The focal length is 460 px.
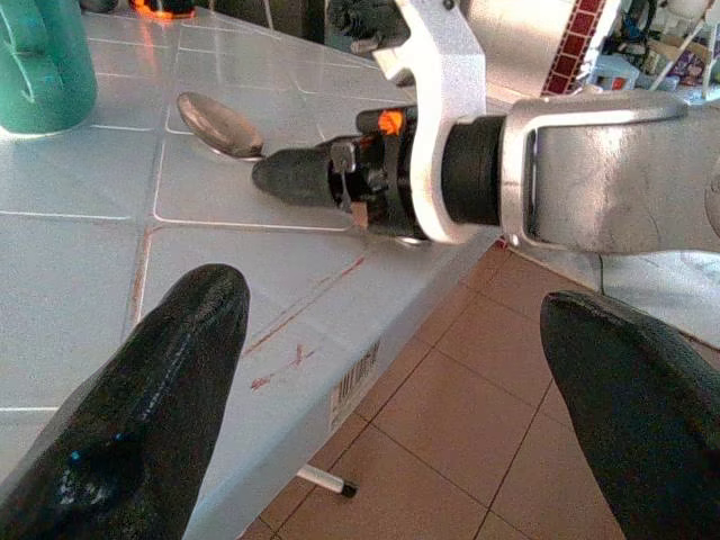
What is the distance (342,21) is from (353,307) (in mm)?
122

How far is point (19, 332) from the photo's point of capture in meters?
0.166

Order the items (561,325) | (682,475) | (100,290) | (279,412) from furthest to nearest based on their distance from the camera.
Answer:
1. (100,290)
2. (279,412)
3. (561,325)
4. (682,475)

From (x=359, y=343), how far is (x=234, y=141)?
0.555 feet

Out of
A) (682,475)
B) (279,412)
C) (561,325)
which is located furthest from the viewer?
(279,412)

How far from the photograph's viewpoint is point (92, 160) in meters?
0.270

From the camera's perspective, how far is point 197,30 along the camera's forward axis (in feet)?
1.807

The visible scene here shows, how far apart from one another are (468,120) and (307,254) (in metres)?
0.096

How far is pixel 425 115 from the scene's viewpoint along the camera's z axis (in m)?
0.185

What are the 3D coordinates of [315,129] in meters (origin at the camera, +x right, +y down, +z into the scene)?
(-0.037, -0.102, 0.345)

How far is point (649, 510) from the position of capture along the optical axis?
0.068 metres

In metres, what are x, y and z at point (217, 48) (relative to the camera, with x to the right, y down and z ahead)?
(-0.162, -0.237, 0.498)

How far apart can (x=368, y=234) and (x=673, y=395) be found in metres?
0.184

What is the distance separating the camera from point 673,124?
14.0 centimetres

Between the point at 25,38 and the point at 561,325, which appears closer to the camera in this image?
the point at 561,325

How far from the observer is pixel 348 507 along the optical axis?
33.22 inches

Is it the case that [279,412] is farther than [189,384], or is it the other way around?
[279,412]

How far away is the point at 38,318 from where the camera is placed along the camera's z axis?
0.171 metres

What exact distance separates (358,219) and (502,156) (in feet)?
0.242

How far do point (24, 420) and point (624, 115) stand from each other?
0.692 ft

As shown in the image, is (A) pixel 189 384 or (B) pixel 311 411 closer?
(A) pixel 189 384

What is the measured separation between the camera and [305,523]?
32.23 inches

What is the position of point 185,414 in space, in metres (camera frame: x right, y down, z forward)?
(-0.027, 0.022, 0.067)
